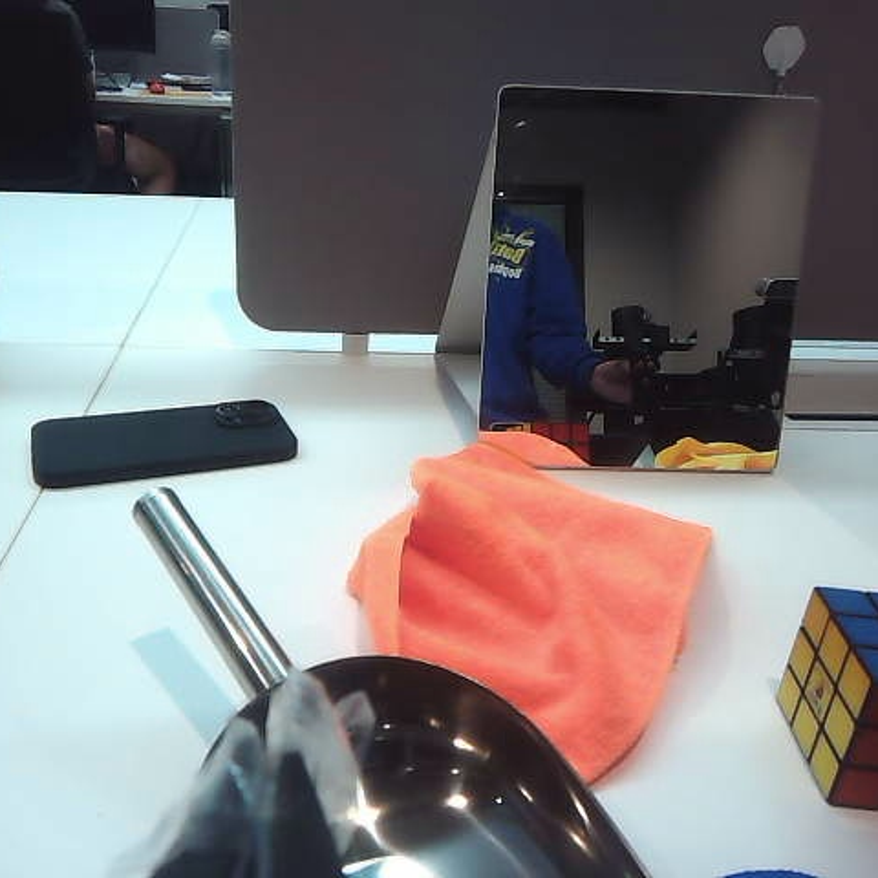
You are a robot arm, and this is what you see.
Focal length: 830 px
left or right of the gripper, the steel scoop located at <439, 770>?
right
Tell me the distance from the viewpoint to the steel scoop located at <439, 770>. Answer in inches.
10 in
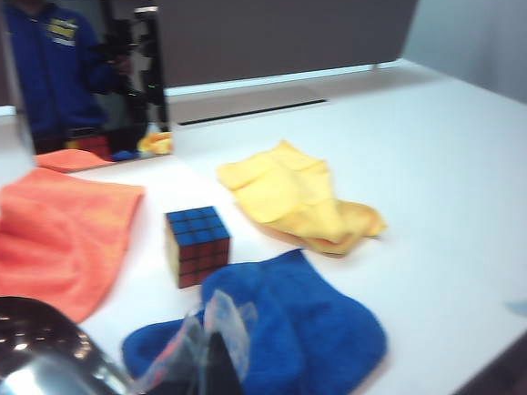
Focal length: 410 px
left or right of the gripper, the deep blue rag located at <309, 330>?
right
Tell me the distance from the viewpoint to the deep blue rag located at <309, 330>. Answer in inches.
15 in
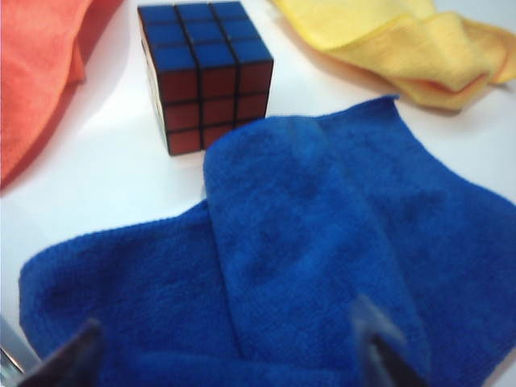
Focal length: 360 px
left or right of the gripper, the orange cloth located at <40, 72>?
left
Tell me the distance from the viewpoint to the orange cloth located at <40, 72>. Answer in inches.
8 in
